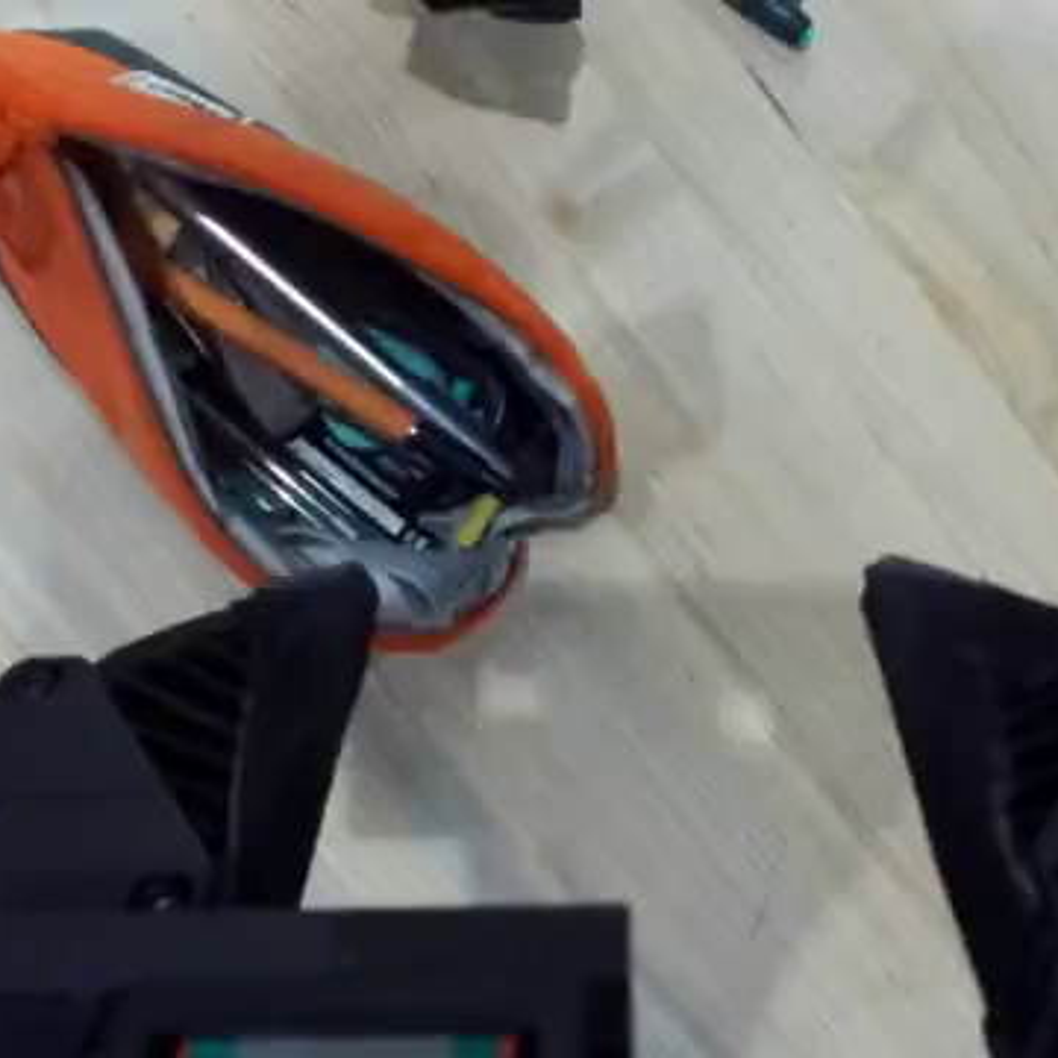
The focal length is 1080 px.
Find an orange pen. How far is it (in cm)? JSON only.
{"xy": [271, 345], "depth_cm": 31.8}
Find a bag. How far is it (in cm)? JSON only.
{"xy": [13, 177], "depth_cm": 28.0}
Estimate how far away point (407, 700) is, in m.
0.361
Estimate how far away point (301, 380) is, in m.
0.320
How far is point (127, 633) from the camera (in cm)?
35.3
